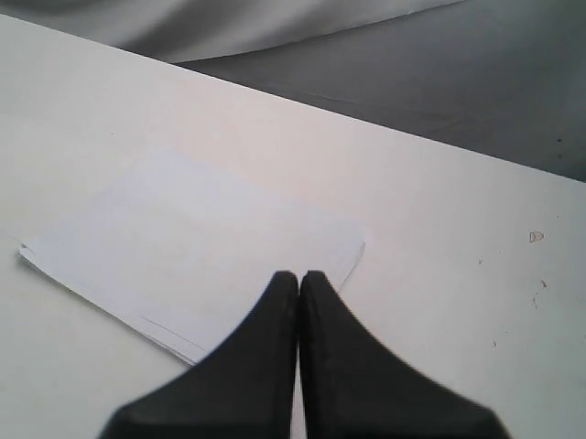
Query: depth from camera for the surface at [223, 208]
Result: 53.0 centimetres
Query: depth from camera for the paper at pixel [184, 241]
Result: 49.0 centimetres
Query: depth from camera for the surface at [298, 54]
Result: 95.8 centimetres
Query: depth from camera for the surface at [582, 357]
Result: 40.8 centimetres
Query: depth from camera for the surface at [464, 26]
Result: 78.7 centimetres
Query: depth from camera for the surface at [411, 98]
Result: 91.9 centimetres
